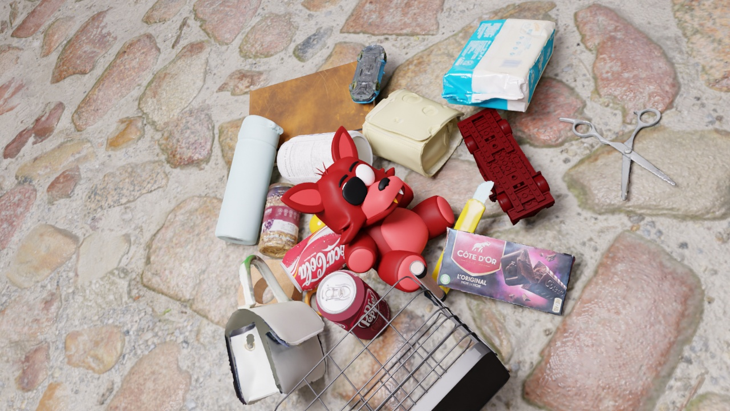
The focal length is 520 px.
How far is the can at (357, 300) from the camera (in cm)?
66.3
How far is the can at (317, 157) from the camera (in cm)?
78.7
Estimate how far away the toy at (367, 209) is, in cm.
67.2
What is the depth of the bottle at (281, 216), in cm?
80.2
